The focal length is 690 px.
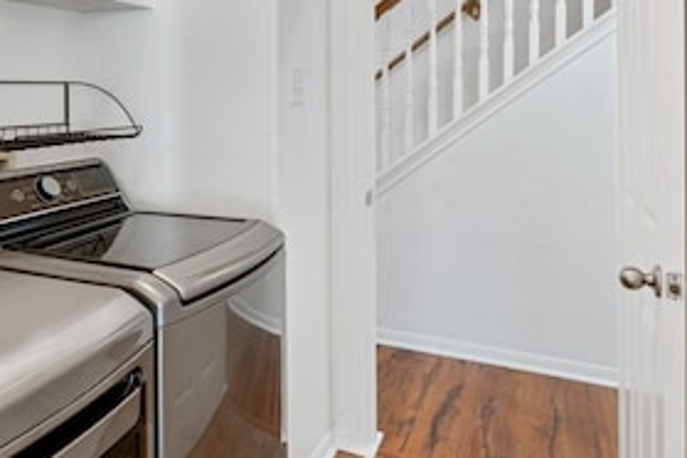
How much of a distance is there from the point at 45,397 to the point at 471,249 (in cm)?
281

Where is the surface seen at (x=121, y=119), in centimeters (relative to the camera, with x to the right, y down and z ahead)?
(-66, -32, 196)

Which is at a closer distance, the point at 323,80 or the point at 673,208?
the point at 673,208

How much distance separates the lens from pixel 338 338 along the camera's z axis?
2.56 metres

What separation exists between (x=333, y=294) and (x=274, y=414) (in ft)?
2.83

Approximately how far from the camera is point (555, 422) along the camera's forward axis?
9.85ft

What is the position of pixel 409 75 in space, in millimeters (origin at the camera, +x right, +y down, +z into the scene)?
(326, -818, 3718)

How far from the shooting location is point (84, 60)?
6.37ft

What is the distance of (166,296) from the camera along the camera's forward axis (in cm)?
115

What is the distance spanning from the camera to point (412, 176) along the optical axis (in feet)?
11.6

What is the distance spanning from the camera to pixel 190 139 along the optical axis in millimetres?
1911

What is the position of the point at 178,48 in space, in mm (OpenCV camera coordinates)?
(-470, -517, 1881)

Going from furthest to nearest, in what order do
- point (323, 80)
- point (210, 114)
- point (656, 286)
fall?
point (323, 80) > point (210, 114) > point (656, 286)

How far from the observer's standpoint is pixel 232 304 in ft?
4.56

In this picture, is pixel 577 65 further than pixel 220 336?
Yes

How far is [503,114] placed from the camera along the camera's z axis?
3362mm

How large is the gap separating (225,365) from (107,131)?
903mm

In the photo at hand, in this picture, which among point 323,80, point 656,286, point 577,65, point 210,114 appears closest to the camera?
point 656,286

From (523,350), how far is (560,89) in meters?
1.18

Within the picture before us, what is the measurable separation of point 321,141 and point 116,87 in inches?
28.3

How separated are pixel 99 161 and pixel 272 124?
0.49m

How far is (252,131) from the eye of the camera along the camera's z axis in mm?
1872

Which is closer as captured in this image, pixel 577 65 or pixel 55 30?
pixel 55 30
